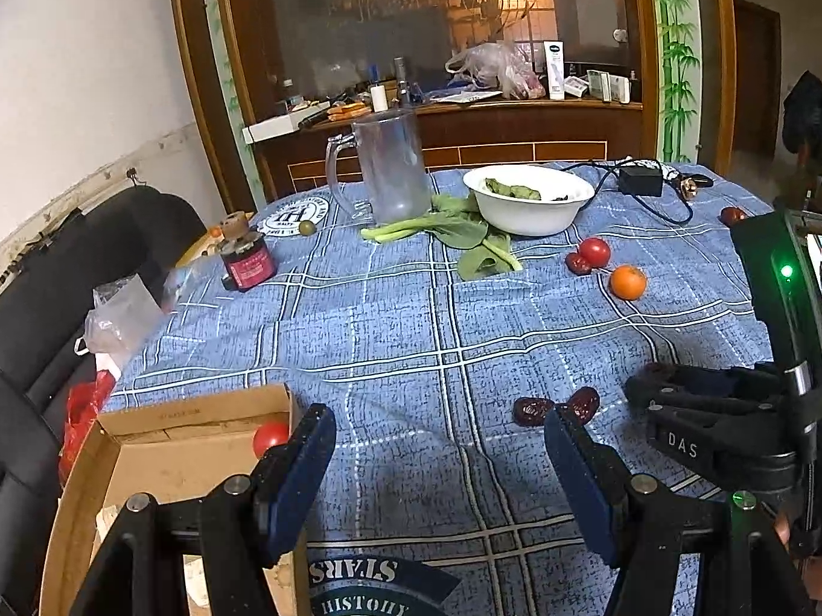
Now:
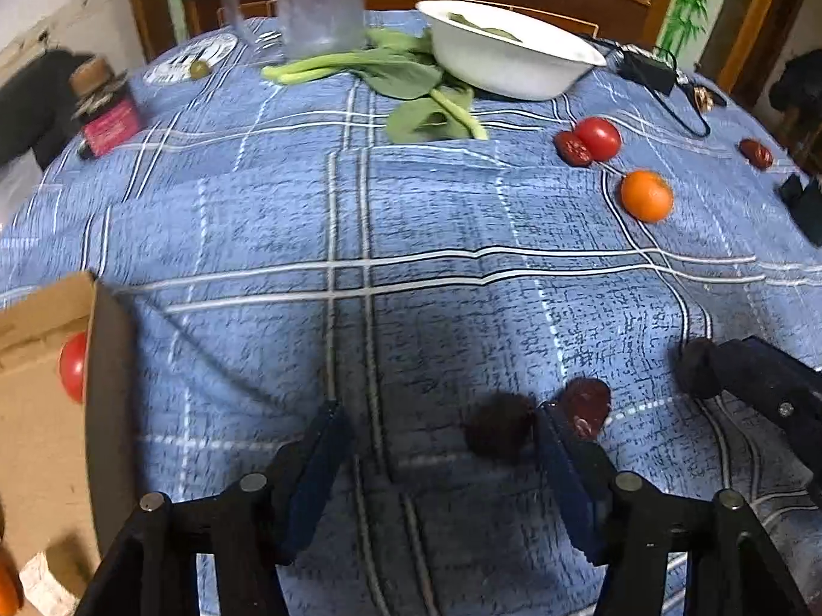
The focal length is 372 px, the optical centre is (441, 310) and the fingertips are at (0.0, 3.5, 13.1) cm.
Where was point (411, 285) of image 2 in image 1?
[486, 357]
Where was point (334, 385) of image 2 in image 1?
[449, 409]
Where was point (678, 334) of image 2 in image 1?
[649, 358]
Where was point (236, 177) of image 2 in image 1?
[373, 305]
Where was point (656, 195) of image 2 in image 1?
[632, 281]
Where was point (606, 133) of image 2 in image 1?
[599, 248]
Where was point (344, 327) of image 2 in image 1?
[452, 382]
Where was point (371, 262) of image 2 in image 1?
[462, 348]
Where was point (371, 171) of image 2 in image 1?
[455, 298]
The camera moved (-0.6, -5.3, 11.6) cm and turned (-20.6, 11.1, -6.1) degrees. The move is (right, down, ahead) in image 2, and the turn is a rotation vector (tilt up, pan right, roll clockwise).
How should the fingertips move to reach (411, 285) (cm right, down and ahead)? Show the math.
Match in image 1: (486, 357)
Lens distortion: small
Corrected for the turn = (486, 357) rotated by (20.6, -11.1, 6.1) degrees = (415, 222)
Disparity in y = 222 − 285 = -63 px
Pixels from centre = 222 − 310 = -88 px
Depth = (focal length × move down − pixels from centre × move ahead) ÷ disparity = (372 × (-5.3) − (-88) × 11.6) ÷ (-63) = (-1971.6 − (-1020.8)) ÷ (-63) = -950.8 ÷ (-63) = 15.1 cm
Right of the camera = (x − centre x) × depth ÷ focal length = (411 − 441) × 15.1 ÷ 372 = -1.2 cm
Down from the camera = (y − centre y) × depth ÷ focal length = (285 − 310) × 15.1 ÷ 372 = -1.0 cm
From the fingertips = (right, down, depth) − fingertips = (-1.2, -1.0, 15.1) − (0.0, 3.5, 13.1) = (-1.2, -4.5, 2.0) cm
Would the fingertips close on that exact spot? no
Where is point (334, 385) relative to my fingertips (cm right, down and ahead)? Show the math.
Match in image 1: (449, 409)
Lens distortion: small
Corrected for the turn = (449, 409) rotated by (20.6, -11.1, 6.1) degrees = (373, 270)
Disparity in y = 270 − 385 = -115 px
Pixels from centre = 270 − 310 = -40 px
Depth = (focal length × move down − pixels from centre × move ahead) ÷ disparity = (372 × (-5.3) − (-40) × 11.6) ÷ (-115) = (-1971.6 − (-464)) ÷ (-115) = -1507.6 ÷ (-115) = 13.1 cm
Right of the camera ≈ -3.9 cm
Down from the camera ≈ 2.8 cm
From the fingertips = (right, down, depth) − fingertips = (-3.9, 2.8, 13.1) − (0.0, 3.5, 13.1) = (-3.9, -0.7, 0.0) cm
Would the fingertips close on that exact spot? maybe
